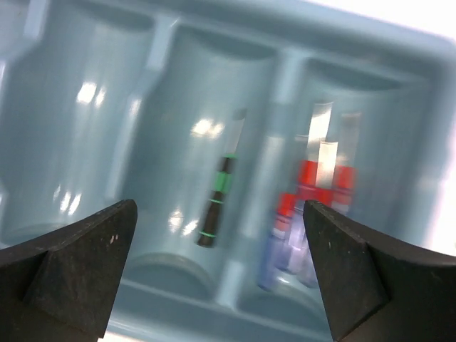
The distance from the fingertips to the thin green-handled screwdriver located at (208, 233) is 15.2 centimeters.
